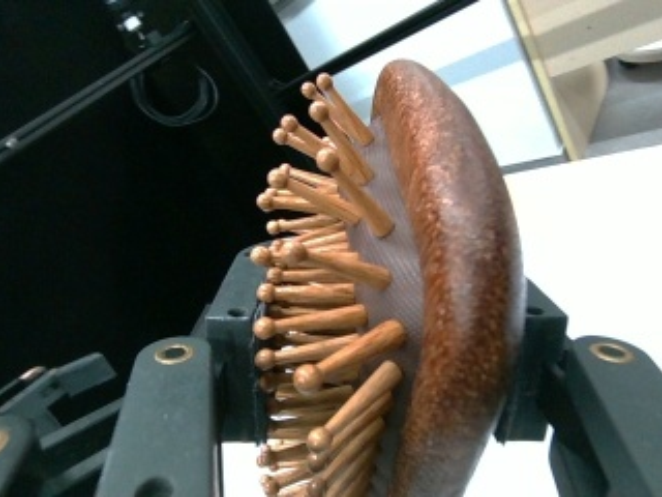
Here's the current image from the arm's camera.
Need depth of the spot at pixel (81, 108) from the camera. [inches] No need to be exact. 46 in
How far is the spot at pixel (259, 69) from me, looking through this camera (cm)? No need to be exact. 146 cm
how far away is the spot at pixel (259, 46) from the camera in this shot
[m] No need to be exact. 1.42 m
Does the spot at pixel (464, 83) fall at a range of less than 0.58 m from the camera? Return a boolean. false
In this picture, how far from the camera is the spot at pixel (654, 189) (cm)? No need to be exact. 35 cm
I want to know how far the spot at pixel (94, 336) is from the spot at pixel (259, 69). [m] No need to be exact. 0.96 m
